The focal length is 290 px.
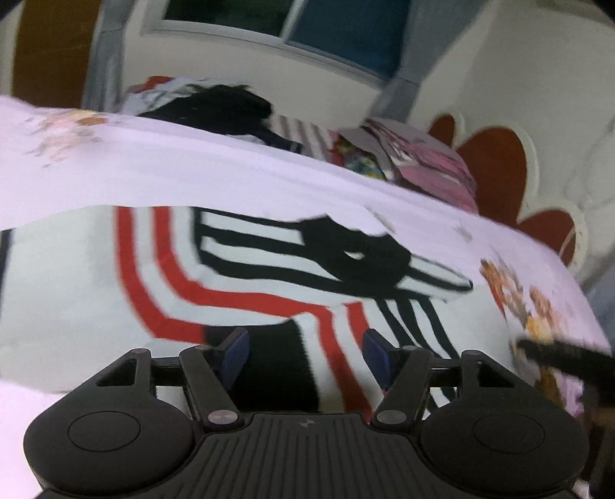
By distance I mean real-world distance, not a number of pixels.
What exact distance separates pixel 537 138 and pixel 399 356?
1.536 metres

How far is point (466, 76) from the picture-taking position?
4.810 feet

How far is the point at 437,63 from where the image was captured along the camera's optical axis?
140.2 cm

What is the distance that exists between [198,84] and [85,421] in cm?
136.3

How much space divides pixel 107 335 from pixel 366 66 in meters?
1.967

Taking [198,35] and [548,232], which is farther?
[198,35]

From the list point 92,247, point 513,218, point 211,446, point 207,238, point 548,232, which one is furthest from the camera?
point 513,218

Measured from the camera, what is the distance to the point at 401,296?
0.310 metres

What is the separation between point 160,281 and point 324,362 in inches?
5.63

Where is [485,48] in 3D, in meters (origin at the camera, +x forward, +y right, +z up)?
(1.252, 1.210, 1.481)

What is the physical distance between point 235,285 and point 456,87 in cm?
211.4

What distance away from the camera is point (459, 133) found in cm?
144.5

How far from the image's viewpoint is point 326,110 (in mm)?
1646

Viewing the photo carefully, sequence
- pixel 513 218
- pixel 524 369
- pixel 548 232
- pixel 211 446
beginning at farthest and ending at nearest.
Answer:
pixel 513 218 > pixel 548 232 > pixel 524 369 > pixel 211 446

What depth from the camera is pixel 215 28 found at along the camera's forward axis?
1193mm

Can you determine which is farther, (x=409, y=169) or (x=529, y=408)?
(x=409, y=169)

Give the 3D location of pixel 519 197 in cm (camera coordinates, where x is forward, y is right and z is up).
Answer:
(103.8, 97.4, 31.0)

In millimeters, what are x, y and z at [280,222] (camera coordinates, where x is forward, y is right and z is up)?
(325, -32, 48)

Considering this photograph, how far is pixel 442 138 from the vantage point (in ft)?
5.179

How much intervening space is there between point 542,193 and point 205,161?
1.324m

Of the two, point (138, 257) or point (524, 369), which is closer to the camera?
point (138, 257)

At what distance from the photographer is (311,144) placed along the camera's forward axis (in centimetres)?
139.1

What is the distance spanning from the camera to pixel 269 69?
1.425 meters
